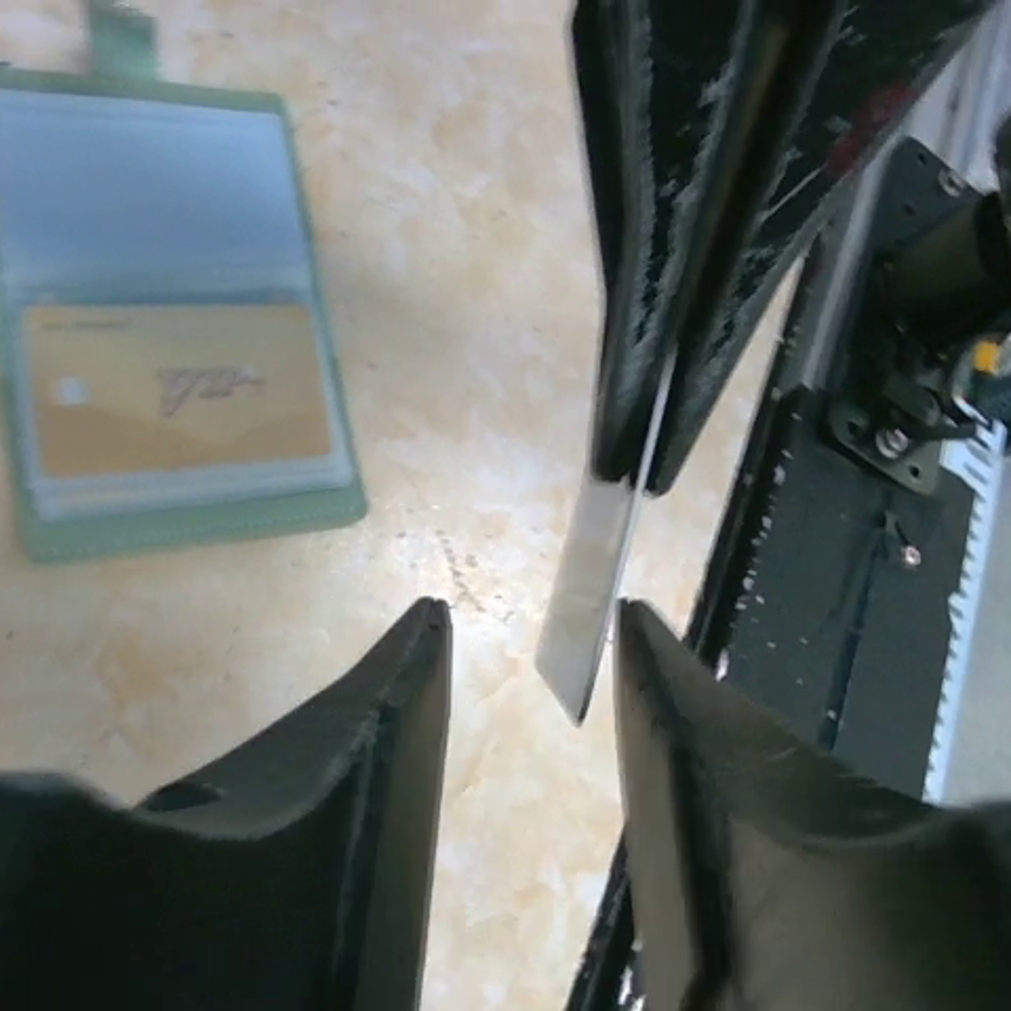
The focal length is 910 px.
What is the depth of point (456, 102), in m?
0.368
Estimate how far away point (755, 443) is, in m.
0.402
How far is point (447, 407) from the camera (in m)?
0.336
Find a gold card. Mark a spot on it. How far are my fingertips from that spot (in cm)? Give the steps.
Where the fingertips would meet: pixel (531, 624), depth ≈ 14.9 cm
Gold card: pixel (177, 388), depth ≈ 27.9 cm
Forward = object depth − fingertip depth = 27.9 − 14.9 = 13.0 cm
Right of the fingertips ≈ -10.9 cm
Down from the fingertips ≈ -5.5 cm
Straight-line distance = √(forward² + right² + down²) = √(13.0² + (-10.9)² + (-5.5)²) = 17.8 cm
